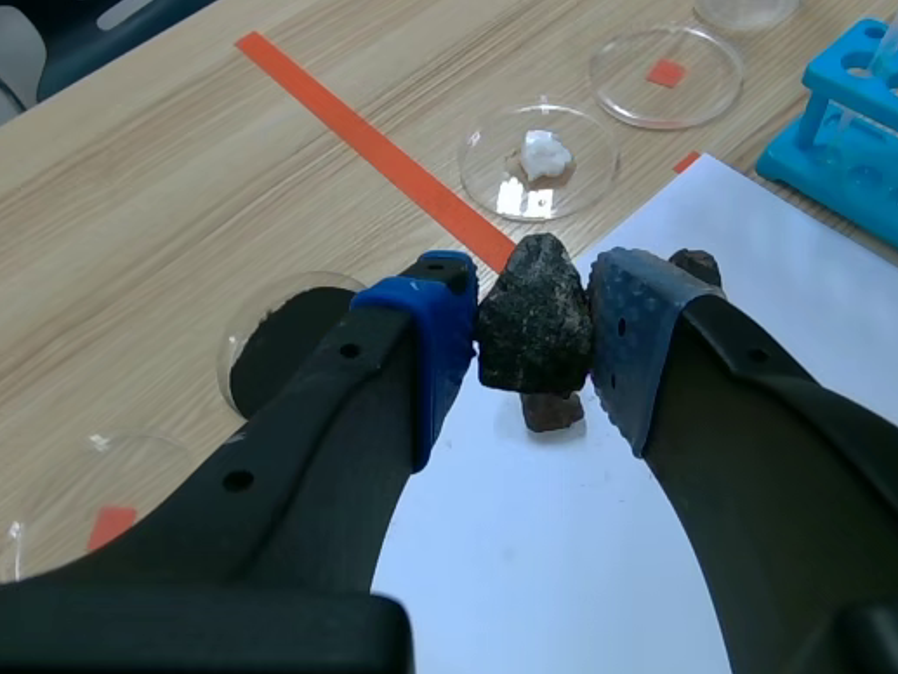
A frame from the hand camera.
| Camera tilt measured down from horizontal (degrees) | 59 |
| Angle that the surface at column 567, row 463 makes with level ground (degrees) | 0 |
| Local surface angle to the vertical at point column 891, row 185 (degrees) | 86 |
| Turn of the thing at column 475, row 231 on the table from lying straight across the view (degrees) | 51 |
